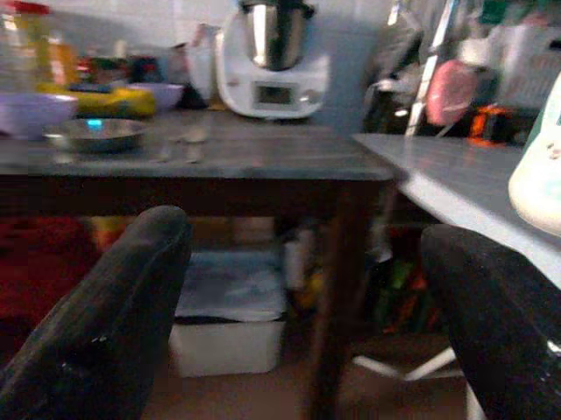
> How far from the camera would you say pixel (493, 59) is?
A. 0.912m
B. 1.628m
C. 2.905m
A
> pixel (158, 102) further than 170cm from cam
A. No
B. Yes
A
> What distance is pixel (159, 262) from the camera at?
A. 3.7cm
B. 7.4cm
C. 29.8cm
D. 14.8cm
B
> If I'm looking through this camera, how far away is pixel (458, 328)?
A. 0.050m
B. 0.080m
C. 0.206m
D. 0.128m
B
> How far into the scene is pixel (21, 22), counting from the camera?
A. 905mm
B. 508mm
A
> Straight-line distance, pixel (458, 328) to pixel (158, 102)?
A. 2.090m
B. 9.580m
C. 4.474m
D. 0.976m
D
